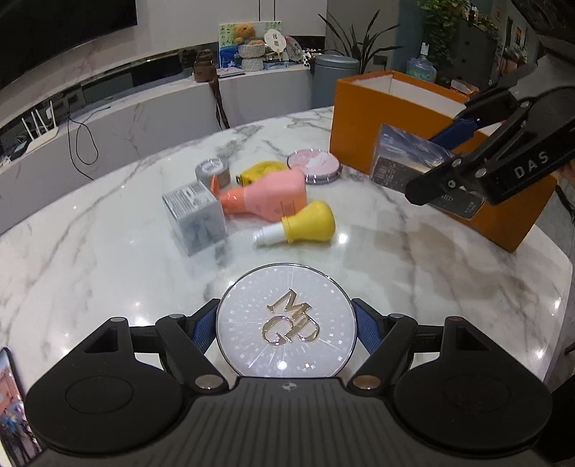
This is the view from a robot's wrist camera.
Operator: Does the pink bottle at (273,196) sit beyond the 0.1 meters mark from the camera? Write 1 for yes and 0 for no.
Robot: 1
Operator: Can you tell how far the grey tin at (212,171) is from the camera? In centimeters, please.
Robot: 28.9
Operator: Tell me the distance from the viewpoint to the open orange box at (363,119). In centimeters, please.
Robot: 29.8
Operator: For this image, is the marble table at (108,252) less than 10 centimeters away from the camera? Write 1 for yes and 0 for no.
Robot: 0
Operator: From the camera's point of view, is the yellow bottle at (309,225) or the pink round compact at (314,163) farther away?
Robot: pink round compact
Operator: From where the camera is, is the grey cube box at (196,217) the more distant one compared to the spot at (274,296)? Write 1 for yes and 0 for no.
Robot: 1
